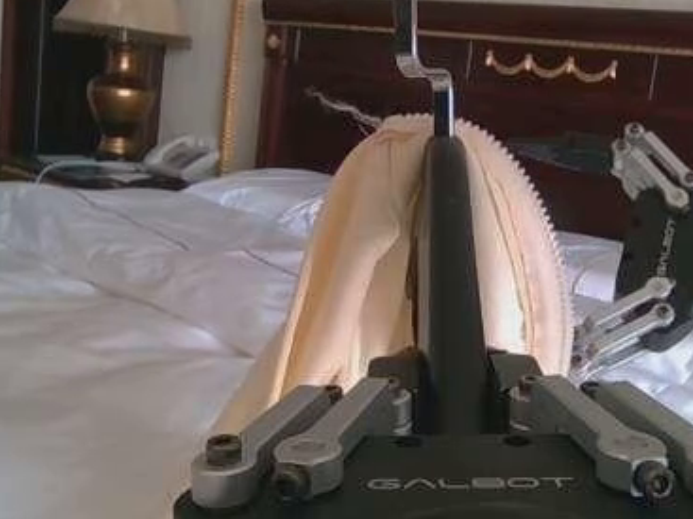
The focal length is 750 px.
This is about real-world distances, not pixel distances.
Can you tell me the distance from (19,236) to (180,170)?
93.0cm

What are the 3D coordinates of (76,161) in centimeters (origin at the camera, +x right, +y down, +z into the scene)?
(-85.4, -31.7, 242.0)

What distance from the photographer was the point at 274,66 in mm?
2299

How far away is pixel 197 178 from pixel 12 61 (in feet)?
5.523

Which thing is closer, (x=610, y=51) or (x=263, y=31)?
(x=610, y=51)

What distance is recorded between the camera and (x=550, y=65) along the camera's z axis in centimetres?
174.7

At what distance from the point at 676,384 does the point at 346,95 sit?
1506 mm

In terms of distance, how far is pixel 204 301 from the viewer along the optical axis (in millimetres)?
1056

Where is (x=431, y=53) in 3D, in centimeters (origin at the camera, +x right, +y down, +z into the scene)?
(23.2, -56.0, 197.1)

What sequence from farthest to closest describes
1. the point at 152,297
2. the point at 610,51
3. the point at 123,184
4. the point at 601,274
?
the point at 123,184
the point at 610,51
the point at 601,274
the point at 152,297

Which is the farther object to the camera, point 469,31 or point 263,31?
point 263,31

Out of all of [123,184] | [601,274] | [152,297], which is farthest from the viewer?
[123,184]

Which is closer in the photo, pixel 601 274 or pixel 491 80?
pixel 601 274

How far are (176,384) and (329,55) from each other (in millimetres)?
1547

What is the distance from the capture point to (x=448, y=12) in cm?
190.0

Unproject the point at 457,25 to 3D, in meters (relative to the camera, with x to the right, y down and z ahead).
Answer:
(0.292, -0.614, 1.889)

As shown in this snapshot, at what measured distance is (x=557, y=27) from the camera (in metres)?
1.719

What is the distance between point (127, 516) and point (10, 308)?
1.750 ft

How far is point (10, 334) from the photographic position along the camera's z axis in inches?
37.49

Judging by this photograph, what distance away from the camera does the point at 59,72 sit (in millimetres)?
3516

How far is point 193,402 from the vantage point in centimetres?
80.1

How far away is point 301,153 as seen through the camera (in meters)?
2.318

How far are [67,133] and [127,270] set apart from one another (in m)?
2.662
